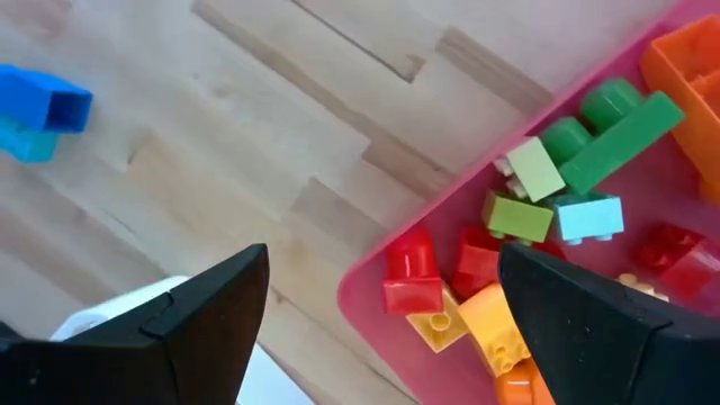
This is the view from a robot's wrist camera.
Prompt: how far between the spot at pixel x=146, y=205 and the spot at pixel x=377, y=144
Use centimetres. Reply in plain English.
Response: The real-world distance between the spot at pixel x=146, y=205 and the spot at pixel x=377, y=144 is approximately 18.4 cm.

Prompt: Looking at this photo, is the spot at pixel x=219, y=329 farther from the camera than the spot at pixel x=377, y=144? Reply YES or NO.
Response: NO.

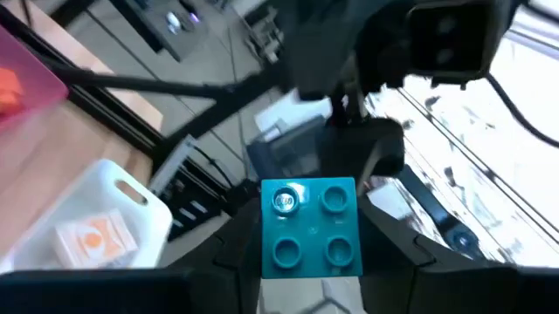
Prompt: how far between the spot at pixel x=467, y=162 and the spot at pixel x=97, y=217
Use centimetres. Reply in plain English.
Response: The real-world distance between the spot at pixel x=467, y=162 and the spot at pixel x=97, y=217 is approximately 423.6 cm.

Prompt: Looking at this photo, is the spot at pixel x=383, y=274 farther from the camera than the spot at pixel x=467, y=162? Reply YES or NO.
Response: NO.

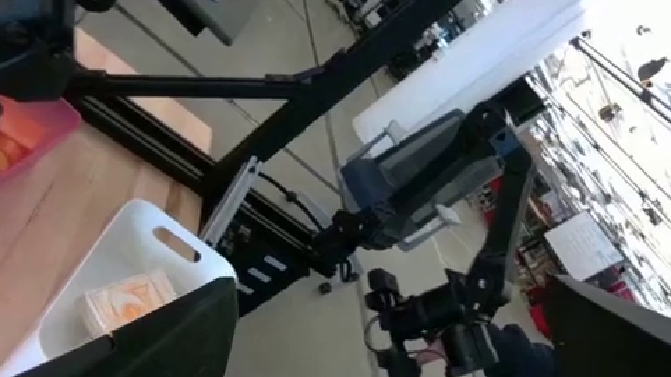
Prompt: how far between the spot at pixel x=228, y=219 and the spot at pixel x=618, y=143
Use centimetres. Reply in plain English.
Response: The real-world distance between the spot at pixel x=228, y=219 and the spot at pixel x=618, y=143 is approximately 471.0 cm.

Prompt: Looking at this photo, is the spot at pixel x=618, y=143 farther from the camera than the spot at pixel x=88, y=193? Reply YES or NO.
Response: YES.

